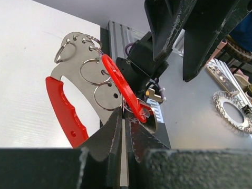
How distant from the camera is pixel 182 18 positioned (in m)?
0.16

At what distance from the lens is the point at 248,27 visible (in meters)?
1.56

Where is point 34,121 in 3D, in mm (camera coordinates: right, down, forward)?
(-160, 47, 361)

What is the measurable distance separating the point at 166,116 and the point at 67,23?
38.6cm

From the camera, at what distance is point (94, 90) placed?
15.9 cm

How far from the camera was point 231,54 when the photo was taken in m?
1.70

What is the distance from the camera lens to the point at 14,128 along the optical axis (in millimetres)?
337

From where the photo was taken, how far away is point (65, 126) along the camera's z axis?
7.17 inches

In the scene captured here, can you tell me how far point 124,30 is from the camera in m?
0.72

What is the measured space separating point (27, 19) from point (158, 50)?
48.7 centimetres

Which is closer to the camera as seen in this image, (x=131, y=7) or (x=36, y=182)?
(x=36, y=182)

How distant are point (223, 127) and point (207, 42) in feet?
1.68

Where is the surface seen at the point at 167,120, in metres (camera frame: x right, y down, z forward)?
(0.104, 0.065, 0.518)

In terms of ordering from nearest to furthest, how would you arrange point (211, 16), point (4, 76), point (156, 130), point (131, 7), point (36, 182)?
1. point (36, 182)
2. point (211, 16)
3. point (4, 76)
4. point (156, 130)
5. point (131, 7)

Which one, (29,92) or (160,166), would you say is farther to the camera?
(29,92)

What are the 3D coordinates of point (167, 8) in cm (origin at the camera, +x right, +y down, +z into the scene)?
(3.7, -7.8, 18.4)

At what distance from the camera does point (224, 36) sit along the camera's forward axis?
17.2 centimetres

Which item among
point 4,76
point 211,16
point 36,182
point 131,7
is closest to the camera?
point 36,182

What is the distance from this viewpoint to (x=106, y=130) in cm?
10.1

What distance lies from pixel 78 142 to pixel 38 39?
400 mm

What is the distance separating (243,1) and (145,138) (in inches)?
6.00

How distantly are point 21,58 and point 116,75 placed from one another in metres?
0.37
